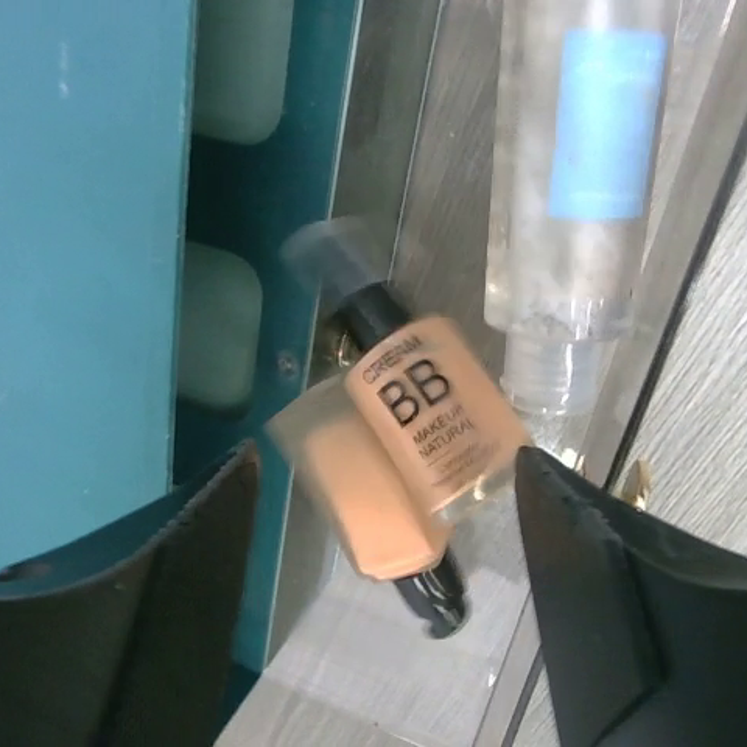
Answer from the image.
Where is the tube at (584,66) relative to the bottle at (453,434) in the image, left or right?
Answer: Right
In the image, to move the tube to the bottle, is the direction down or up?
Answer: Down
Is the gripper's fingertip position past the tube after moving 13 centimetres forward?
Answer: Yep
